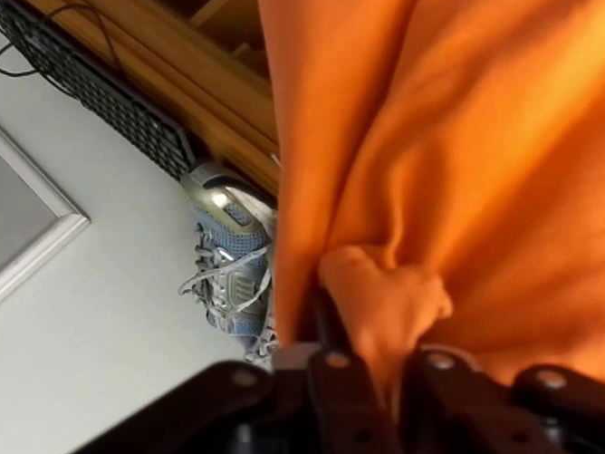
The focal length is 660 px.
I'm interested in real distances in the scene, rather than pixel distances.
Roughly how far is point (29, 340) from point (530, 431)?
0.823 m

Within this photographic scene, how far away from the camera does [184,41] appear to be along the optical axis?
65.4 centimetres

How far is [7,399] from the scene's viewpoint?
0.787 meters

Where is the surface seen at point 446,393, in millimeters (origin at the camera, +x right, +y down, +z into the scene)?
(25, 29, 118)

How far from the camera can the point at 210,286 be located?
0.765 meters

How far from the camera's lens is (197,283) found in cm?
79.5

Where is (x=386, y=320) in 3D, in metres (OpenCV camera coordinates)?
(0.017, 0.020, 0.142)

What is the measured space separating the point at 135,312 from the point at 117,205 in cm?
16.0

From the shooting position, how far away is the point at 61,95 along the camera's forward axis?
98.2 centimetres

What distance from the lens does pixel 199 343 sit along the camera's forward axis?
799 mm

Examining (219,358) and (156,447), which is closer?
(156,447)

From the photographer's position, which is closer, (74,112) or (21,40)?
(21,40)

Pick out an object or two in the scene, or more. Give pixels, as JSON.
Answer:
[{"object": "orange pillow", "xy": [575, 135]}]

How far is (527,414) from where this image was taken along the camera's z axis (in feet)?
0.352

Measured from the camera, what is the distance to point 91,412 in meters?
0.773

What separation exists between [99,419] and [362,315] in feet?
2.327

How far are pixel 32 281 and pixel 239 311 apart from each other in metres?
0.312

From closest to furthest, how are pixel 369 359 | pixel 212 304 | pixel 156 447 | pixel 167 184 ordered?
pixel 156 447 → pixel 369 359 → pixel 212 304 → pixel 167 184
